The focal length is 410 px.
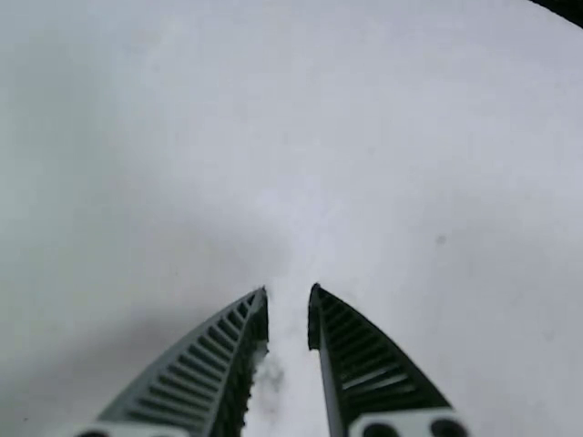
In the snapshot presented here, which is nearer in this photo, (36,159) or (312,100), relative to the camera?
(36,159)

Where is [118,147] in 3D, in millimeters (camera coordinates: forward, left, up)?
(172, 71, 29)

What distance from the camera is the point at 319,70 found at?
7.99 inches

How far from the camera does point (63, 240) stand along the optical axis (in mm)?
155

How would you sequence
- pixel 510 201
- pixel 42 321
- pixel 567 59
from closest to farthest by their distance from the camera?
pixel 42 321 → pixel 510 201 → pixel 567 59

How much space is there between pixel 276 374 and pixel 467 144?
5.53 inches

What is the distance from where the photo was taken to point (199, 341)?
0.343 ft

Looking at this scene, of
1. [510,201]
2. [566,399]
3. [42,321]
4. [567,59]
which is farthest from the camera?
[567,59]

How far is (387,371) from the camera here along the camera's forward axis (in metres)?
0.09

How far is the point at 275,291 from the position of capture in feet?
0.53

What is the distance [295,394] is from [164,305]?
58mm

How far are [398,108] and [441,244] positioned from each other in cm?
7.0

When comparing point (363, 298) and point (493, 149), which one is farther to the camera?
point (493, 149)

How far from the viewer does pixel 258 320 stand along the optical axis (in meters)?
0.12

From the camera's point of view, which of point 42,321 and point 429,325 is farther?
point 429,325

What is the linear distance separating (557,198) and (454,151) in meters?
0.06

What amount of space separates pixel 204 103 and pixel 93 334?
4.17 inches

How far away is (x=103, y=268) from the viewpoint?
15.3 cm

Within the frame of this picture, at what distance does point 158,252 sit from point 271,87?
0.306 ft

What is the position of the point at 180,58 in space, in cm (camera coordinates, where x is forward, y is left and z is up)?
(19.2, 5.1, 7.4)

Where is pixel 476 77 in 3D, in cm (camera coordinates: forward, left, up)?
(21.7, -9.8, 7.4)

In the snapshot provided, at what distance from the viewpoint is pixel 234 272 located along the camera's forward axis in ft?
0.53

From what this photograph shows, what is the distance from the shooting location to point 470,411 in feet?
0.52
